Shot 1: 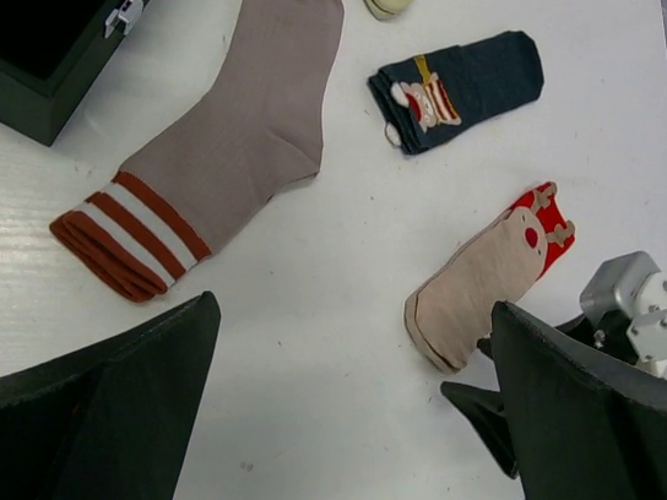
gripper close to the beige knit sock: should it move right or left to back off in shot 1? right
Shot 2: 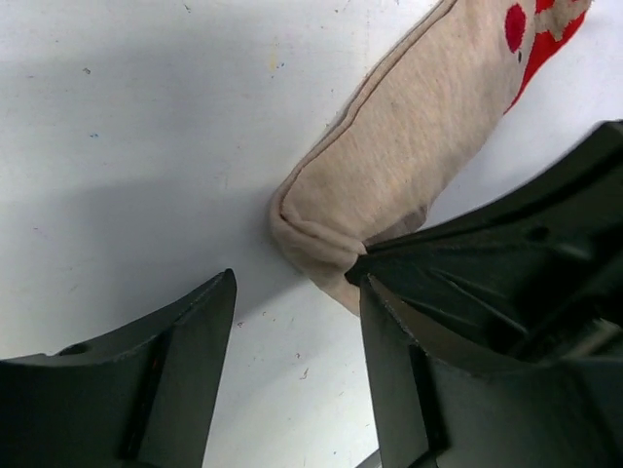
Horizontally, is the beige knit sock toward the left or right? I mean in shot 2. right
